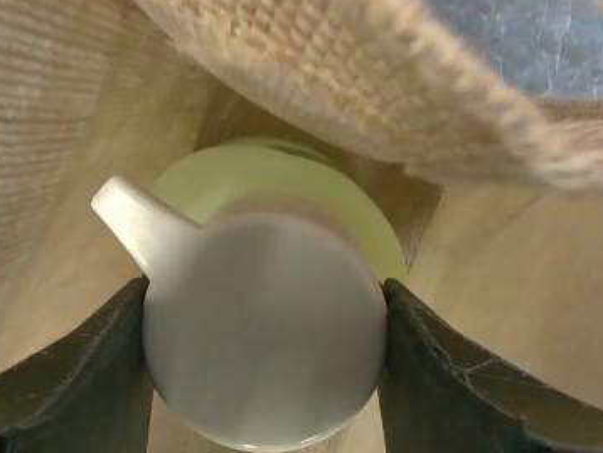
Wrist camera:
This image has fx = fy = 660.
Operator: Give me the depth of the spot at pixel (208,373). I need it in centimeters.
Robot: Maybe 12.4cm.
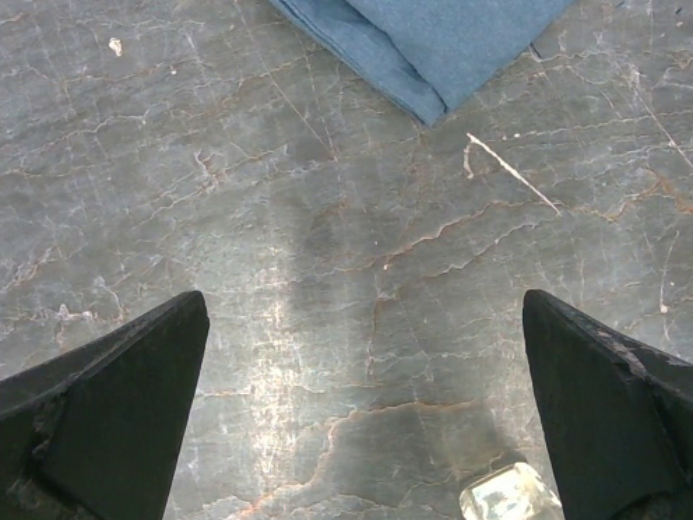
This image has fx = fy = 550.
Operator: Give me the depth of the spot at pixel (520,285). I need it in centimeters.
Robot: Maybe 30.2cm.
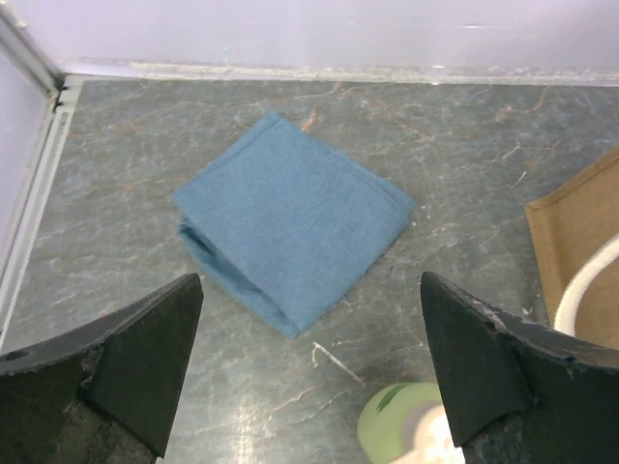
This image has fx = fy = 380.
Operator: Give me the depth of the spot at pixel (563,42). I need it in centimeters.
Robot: Maybe 49.4cm.
